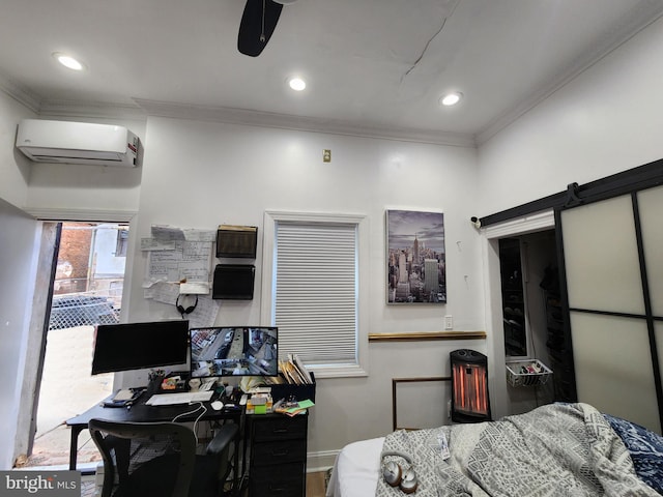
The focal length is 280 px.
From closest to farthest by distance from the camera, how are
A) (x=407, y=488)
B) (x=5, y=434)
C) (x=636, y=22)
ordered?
(x=407, y=488) → (x=636, y=22) → (x=5, y=434)

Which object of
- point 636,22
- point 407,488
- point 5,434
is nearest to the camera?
point 407,488

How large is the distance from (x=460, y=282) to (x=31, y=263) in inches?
153

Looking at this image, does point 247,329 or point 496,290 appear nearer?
point 247,329

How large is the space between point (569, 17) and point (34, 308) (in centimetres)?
448

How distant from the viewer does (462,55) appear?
1.92 meters

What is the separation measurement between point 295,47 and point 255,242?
4.80 feet

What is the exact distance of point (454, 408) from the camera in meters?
2.55

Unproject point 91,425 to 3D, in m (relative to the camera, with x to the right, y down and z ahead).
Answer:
(-0.99, 0.73, 1.16)

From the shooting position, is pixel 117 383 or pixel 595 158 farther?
pixel 117 383

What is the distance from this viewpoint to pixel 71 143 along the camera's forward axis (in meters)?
2.20

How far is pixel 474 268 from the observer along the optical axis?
113 inches

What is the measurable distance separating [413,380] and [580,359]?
1272mm

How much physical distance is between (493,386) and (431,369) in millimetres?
622

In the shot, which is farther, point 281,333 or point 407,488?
point 281,333

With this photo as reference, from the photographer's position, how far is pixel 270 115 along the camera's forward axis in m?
2.62

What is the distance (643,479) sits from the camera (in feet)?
3.76

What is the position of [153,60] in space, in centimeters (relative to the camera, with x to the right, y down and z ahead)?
(-126, -134, 200)

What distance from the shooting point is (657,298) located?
59.2 inches

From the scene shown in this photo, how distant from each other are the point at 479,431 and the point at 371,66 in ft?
8.02

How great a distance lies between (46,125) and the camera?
2197 millimetres

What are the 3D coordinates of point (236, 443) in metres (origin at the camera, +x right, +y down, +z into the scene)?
(-0.68, 1.41, 2.02)

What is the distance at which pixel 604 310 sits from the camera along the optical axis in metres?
1.77
